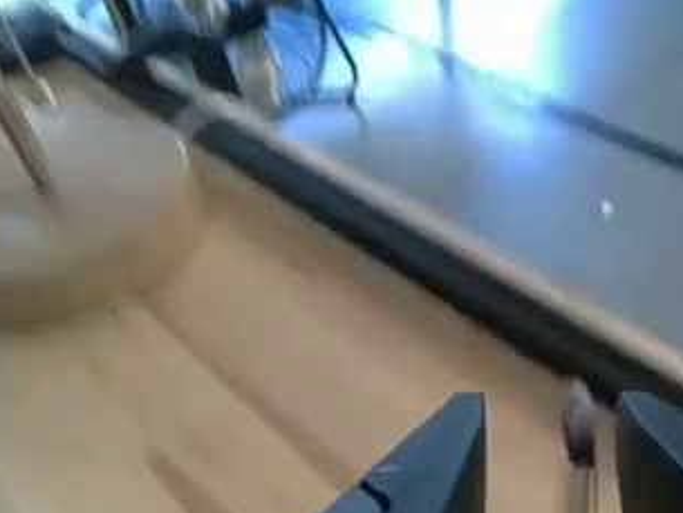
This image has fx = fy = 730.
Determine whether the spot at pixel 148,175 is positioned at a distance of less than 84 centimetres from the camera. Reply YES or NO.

YES

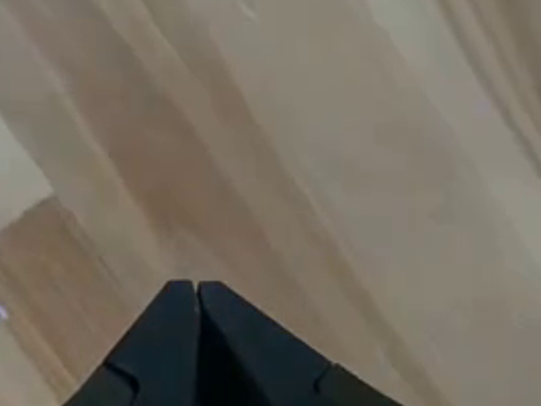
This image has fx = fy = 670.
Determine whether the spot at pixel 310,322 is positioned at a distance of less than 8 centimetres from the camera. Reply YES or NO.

NO

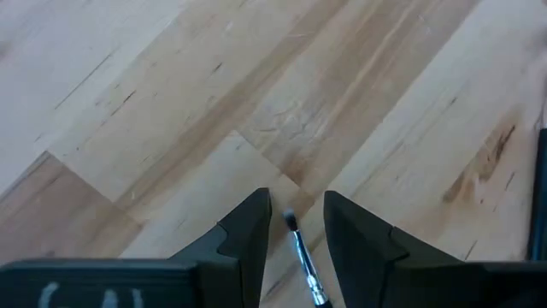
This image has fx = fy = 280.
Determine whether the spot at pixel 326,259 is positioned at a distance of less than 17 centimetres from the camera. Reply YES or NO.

YES

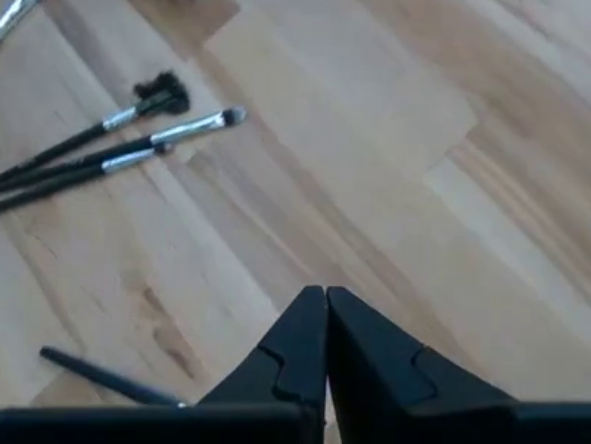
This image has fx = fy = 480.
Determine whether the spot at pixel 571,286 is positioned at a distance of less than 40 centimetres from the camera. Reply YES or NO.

YES

